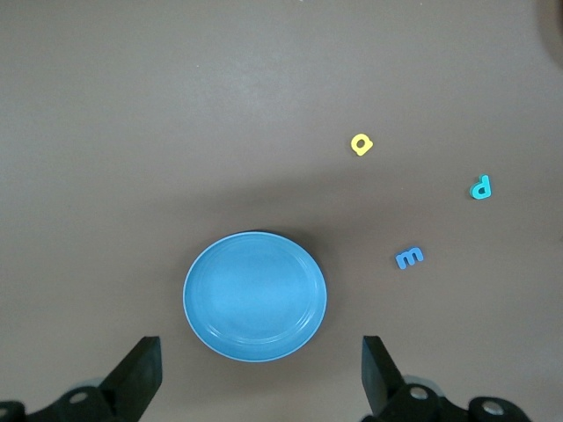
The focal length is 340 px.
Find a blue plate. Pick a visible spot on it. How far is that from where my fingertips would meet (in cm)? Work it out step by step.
Where the fingertips would meet: at (262, 343), depth ~ 16.4 cm
Blue plate: at (255, 289), depth ~ 48.7 cm
Forward = object depth - fingertip depth = 48.7 - 16.4 = 32.3 cm
Right of the fingertips ~ -3.1 cm
Down from the fingertips ~ 4.5 cm
Distance = sqrt(forward**2 + right**2 + down**2) = sqrt(32.3**2 + (-3.1)**2 + 4.5**2) = 32.8 cm
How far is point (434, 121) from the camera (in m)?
0.445
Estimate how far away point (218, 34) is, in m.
0.411
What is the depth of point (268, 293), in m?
0.489
